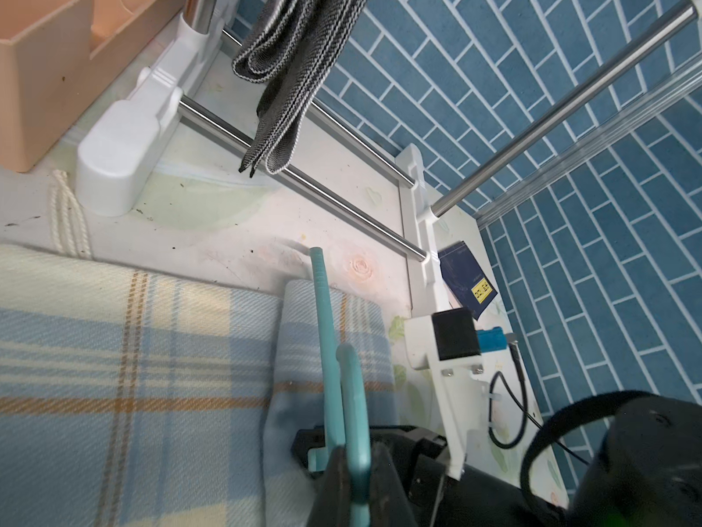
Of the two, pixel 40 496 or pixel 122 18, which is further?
pixel 122 18

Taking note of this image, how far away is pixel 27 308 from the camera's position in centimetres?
16.5

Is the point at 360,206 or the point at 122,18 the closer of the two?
the point at 122,18

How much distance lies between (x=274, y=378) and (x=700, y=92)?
0.84m

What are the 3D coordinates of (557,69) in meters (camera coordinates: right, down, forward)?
(0.370, -0.322, 0.537)

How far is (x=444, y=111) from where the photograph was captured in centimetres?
59.0

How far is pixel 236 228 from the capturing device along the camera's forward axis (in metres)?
0.30

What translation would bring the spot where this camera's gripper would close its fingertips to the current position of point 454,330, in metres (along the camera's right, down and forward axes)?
(0.057, -0.019, 0.076)

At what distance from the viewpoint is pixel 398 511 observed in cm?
6.1

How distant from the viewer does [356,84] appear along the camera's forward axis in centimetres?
54.9

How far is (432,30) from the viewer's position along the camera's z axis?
0.49 m

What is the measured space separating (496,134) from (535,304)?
14.14 inches

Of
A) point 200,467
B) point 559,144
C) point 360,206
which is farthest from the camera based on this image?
point 559,144

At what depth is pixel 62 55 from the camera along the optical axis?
7.76 inches

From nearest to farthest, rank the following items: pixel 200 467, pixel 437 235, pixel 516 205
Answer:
pixel 200 467
pixel 437 235
pixel 516 205

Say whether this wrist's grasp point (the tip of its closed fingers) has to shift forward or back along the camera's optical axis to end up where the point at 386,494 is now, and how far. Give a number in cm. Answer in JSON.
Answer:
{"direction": "back", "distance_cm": 2.5}

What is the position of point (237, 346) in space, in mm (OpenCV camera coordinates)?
(-87, 60, 225)

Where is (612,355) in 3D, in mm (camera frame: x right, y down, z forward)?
(479, 159, 514)

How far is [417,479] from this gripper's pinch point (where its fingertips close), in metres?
0.08

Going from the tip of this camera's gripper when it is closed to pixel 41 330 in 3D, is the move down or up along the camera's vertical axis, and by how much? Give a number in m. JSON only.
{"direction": "up", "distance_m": 0.022}

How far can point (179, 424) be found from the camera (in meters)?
0.18

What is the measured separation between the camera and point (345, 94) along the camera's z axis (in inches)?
22.05

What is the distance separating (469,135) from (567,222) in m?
0.28

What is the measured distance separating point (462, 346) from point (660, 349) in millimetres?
552

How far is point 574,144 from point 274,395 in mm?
783

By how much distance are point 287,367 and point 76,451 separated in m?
0.12

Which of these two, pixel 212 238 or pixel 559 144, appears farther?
pixel 559 144
